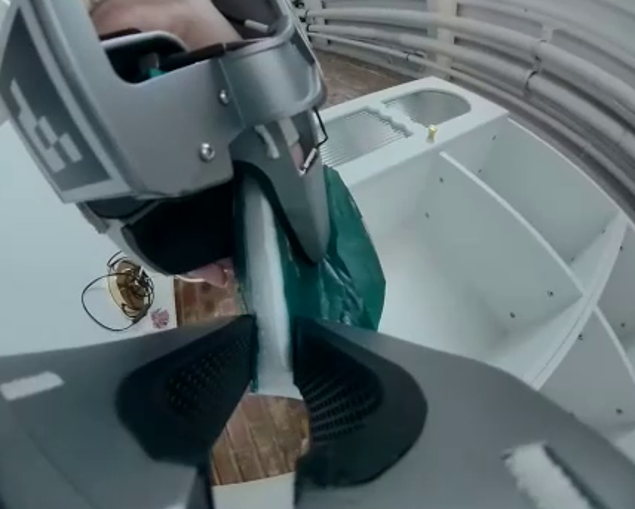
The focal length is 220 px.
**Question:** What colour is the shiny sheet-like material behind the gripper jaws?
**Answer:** Dark green

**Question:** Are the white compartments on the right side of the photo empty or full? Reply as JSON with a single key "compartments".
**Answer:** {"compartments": "empty"}

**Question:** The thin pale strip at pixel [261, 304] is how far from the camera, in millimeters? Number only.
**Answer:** 98

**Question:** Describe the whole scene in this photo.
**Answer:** A grey gripper with black textured pads is in the foreground, with another grey gripper-like device above it and a dark green, shiny material between them. To the right is a white unit with open compartments, and to the left is a white surface with a coil of dark cable by its edge. Brown wood-look flooring and pale horizontal pipes along a wall are also visible.

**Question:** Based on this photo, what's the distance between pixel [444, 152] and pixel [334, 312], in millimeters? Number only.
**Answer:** 466

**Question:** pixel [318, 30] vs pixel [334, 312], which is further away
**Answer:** pixel [318, 30]

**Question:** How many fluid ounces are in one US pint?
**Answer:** 16 fluid ounces

